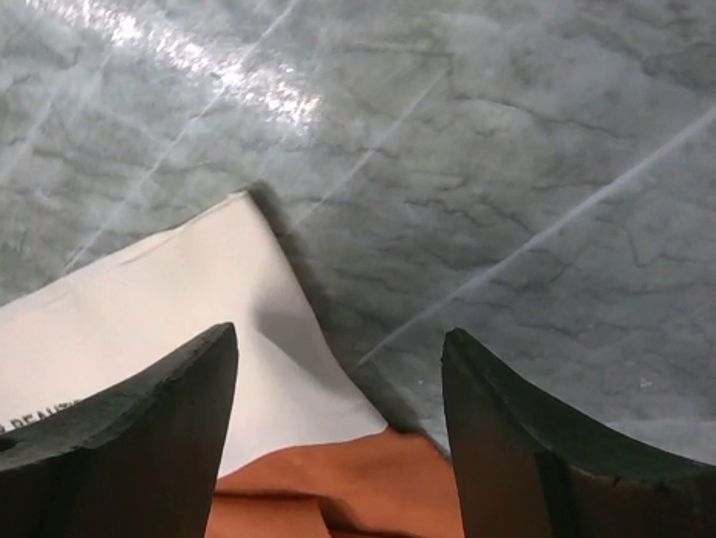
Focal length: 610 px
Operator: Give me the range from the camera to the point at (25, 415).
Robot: 20.4 cm.
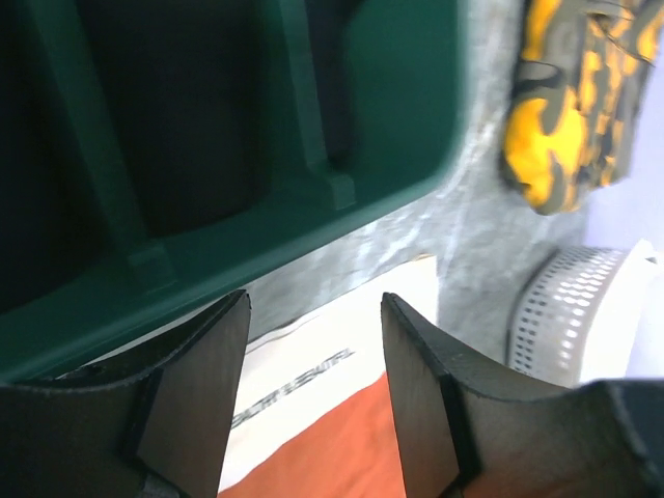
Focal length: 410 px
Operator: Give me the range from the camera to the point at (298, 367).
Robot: 24.3 cm.
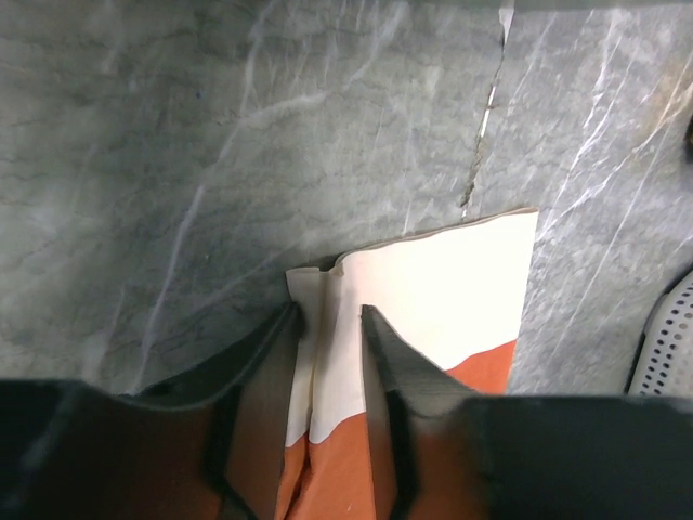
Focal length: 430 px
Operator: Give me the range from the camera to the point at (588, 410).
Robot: 3.3 cm.
